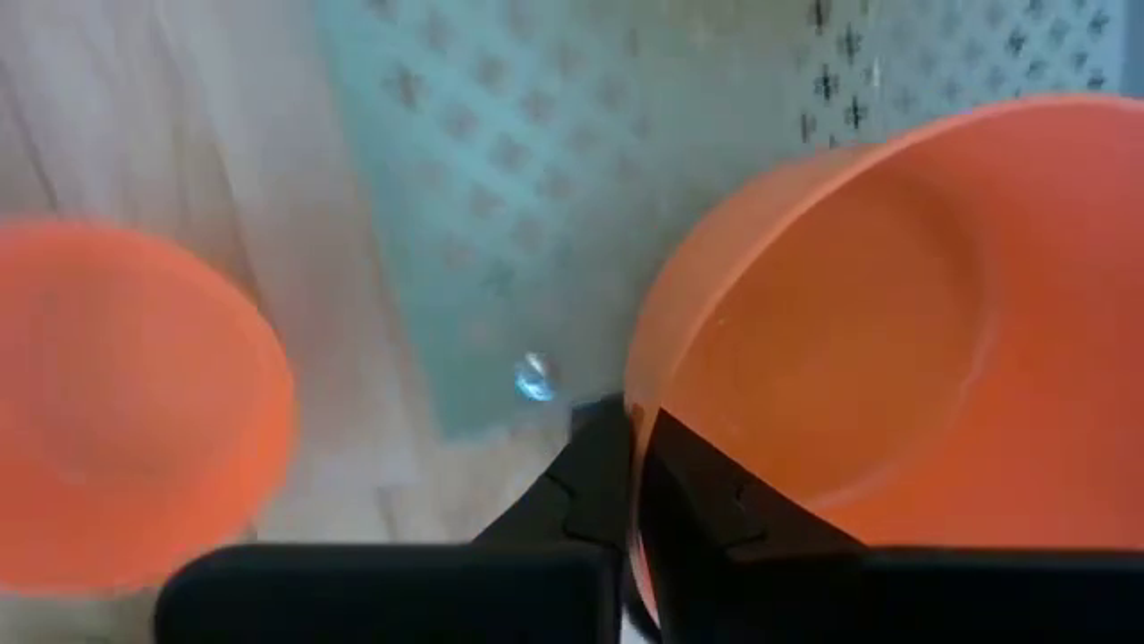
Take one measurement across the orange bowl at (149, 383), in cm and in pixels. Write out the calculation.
Real span ≈ 11.3 cm
Edges: (147, 237), (147, 584)
Apparent span = 584 − 237 = 347 px
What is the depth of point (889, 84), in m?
0.301
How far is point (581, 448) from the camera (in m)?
0.084
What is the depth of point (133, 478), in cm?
21.7
